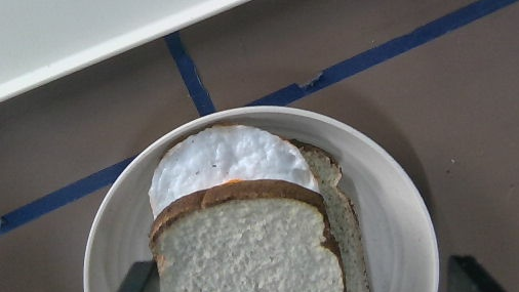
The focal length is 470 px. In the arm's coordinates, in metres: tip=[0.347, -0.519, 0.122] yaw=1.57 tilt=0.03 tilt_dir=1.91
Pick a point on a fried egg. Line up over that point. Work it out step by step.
Fried egg: pixel (223, 154)
Spot straight below the gripper: (285, 206)
Gap right in the picture: about -0.032 m
Gap up in the picture: about 0.021 m
Picture right, in the arm's axes = (cos(yaw), sin(yaw)) = (cos(1.57), sin(1.57)) = (0.001, 1.000)
Picture up, in the arm's axes = (-sin(yaw), cos(yaw)) = (-1.000, 0.001)
Move = gap right * picture right + gap up * picture up = -0.032 * (0.001, 1.000) + 0.021 * (-1.000, 0.001) = (-0.021, -0.032) m
New position = tip + move = (0.347, -0.519) + (-0.021, -0.032) = (0.326, -0.551) m
Distance to move = sqrt((-0.021)^2 + (-0.032)^2) = 0.038 m
Lined up before moving (within 0.02 m)? 0.038 >= 0.02, so no
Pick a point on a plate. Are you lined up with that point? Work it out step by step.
Plate: pixel (393, 215)
Spot straight below the gripper: (285, 206)
Gap right in the picture: about 0.065 m
Gap up in the picture: about -0.020 m
Picture right, in the arm's axes = (cos(yaw), sin(yaw)) = (cos(1.57), sin(1.57)) = (0.001, 1.000)
Picture up, in the arm's axes = (-sin(yaw), cos(yaw)) = (-1.000, 0.001)
Move = gap right * picture right + gap up * picture up = 0.065 * (0.001, 1.000) + (-0.020) * (-1.000, 0.001) = (0.020, 0.065) m
New position = tip + move = (0.347, -0.519) + (0.020, 0.065) = (0.367, -0.454) m
Distance to move = sqrt(0.020^2 + 0.065^2) = 0.068 m
Lined up (within 0.02 m)? 0.068 >= 0.02, so no
